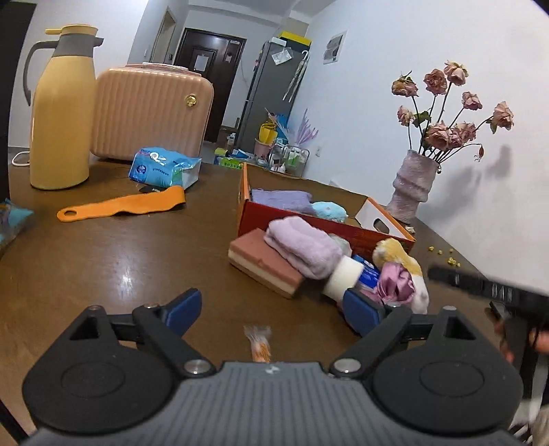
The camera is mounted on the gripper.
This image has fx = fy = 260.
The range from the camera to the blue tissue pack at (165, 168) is 0.47 m.
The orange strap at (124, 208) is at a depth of 0.37 m.
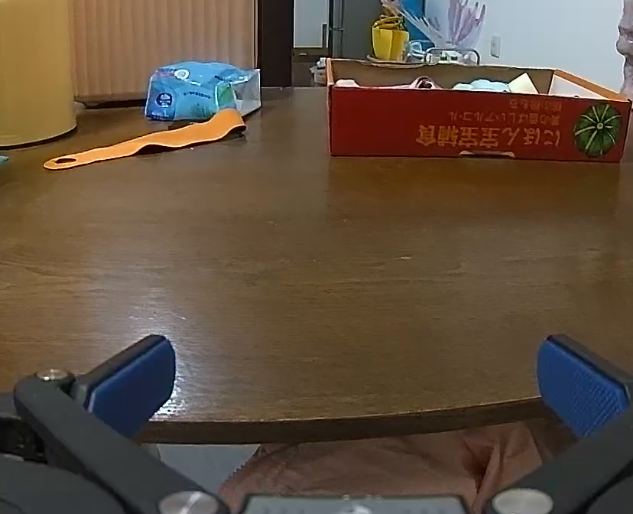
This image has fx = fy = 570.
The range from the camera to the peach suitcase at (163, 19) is 0.74 m.
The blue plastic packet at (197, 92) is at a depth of 0.68 m.
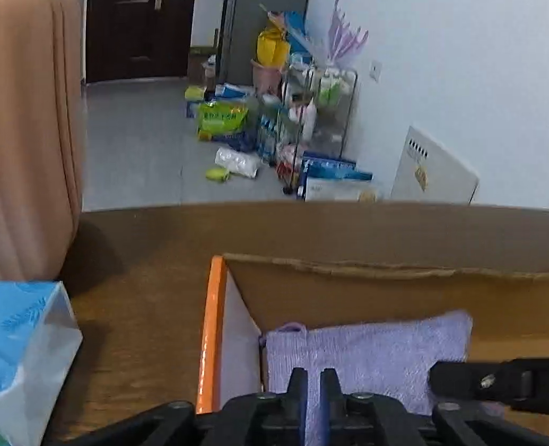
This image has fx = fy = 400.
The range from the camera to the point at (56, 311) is 0.21 m.
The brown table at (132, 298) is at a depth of 0.28 m.
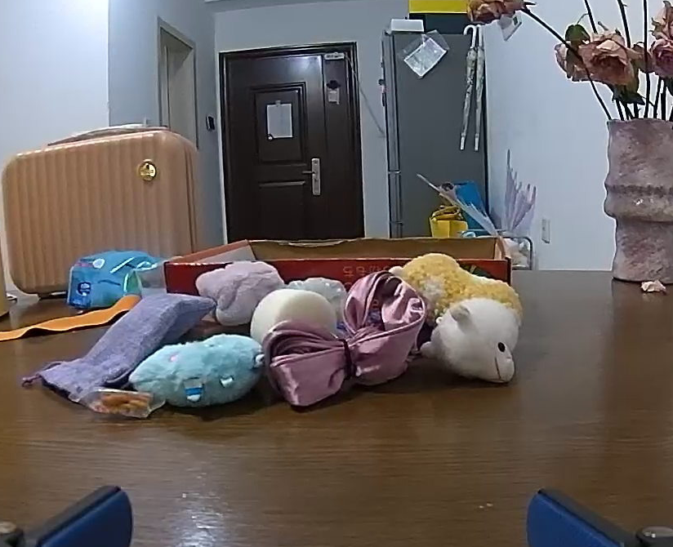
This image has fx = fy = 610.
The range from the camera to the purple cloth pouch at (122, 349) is 0.43 m.
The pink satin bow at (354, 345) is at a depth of 0.40 m.
